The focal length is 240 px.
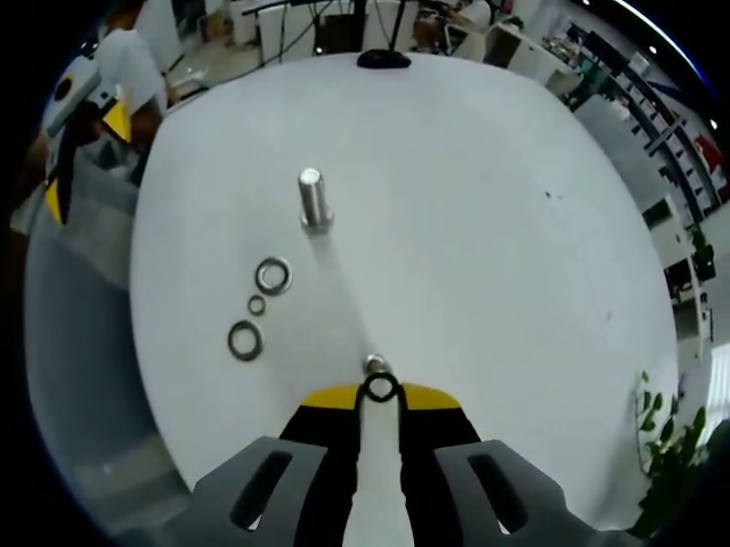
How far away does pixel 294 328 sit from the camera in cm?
19.2

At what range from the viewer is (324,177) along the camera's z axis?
239 millimetres

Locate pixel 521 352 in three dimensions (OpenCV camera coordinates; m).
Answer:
(0.151, 0.075, 0.206)

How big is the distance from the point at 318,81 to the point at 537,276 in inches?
17.51

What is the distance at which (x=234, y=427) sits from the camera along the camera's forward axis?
0.519ft

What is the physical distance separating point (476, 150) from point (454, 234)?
6.07 inches

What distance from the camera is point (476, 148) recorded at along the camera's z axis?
0.285m

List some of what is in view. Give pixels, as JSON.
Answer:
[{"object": "small washer", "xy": [381, 390]}]

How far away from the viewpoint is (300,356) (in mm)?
186

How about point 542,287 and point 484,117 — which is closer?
point 542,287

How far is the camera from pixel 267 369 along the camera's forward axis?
17.9 cm

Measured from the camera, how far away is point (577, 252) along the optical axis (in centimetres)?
25.8

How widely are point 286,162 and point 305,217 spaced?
0.271 feet

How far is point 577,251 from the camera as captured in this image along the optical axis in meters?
0.259

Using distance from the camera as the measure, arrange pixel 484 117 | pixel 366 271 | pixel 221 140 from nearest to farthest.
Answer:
pixel 366 271 → pixel 221 140 → pixel 484 117

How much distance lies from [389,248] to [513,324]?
0.147 meters

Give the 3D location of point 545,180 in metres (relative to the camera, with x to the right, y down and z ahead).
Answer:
(0.276, -0.158, 0.292)

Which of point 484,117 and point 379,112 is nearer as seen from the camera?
point 379,112
